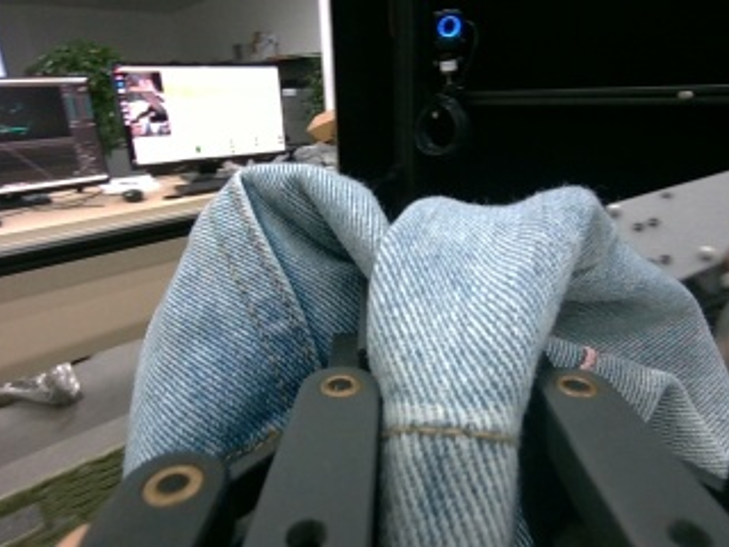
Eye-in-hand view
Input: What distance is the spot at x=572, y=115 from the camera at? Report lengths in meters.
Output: 1.162
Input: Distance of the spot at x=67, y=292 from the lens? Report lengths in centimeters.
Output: 146.4
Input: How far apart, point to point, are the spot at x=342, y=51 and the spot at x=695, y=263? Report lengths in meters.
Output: 1.369
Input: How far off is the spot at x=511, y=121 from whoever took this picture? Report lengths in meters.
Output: 1.277
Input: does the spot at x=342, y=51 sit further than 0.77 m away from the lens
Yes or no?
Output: Yes
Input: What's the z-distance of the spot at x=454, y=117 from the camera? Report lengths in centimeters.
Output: 134.4
